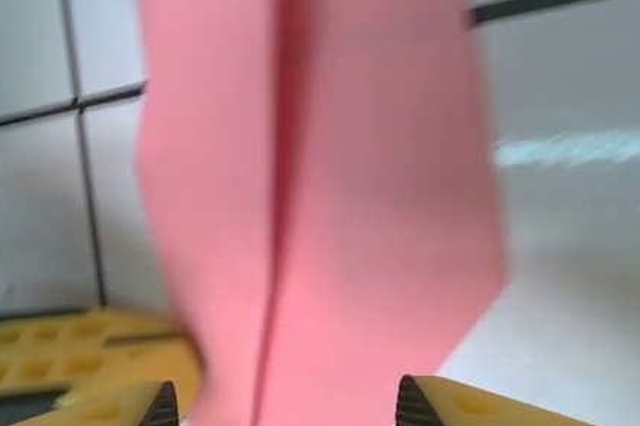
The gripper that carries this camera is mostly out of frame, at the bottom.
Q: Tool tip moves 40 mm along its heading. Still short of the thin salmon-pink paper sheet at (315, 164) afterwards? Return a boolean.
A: True
